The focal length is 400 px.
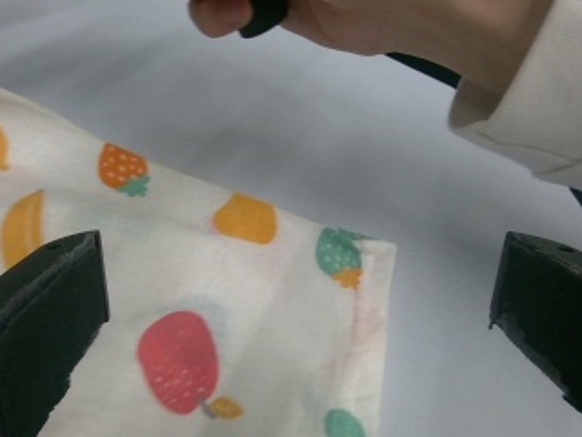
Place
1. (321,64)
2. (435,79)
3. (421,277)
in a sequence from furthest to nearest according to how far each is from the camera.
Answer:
1. (435,79)
2. (321,64)
3. (421,277)

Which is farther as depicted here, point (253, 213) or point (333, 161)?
point (333, 161)

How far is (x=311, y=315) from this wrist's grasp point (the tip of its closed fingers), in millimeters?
68

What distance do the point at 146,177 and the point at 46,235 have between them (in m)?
0.057

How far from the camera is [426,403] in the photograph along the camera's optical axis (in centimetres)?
16.5

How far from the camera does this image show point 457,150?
0.952 ft

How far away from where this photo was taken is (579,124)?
5.92 inches

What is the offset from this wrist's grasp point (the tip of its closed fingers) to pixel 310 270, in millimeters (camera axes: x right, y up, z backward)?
(7, -17, -72)

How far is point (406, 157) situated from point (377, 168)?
30 mm

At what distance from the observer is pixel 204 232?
0.179 metres

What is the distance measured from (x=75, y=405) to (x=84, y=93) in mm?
165

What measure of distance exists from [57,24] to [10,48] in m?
0.039

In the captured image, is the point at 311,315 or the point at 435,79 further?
the point at 435,79

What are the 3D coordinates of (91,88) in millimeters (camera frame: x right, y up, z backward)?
(-113, 74, -216)

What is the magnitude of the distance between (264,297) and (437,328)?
0.084m

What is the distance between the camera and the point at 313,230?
0.201 metres

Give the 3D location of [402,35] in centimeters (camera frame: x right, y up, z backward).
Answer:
(4.4, 7.3, -16.1)

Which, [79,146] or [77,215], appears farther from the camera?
[79,146]

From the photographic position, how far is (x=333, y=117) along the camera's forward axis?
10.60 inches

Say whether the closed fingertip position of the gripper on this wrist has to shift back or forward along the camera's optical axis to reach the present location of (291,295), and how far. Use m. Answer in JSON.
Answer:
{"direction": "forward", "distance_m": 0.061}

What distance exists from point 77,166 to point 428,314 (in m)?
0.177

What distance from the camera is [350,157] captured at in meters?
0.248

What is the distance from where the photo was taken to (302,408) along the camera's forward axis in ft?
0.483

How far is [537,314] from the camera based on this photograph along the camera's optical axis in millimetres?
81

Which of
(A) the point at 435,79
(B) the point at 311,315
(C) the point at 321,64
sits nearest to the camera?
(B) the point at 311,315

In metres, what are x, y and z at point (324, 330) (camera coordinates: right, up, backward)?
(0.014, -0.048, -0.170)

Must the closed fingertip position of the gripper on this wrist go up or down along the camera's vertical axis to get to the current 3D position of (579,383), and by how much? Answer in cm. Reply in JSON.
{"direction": "down", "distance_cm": 2.2}
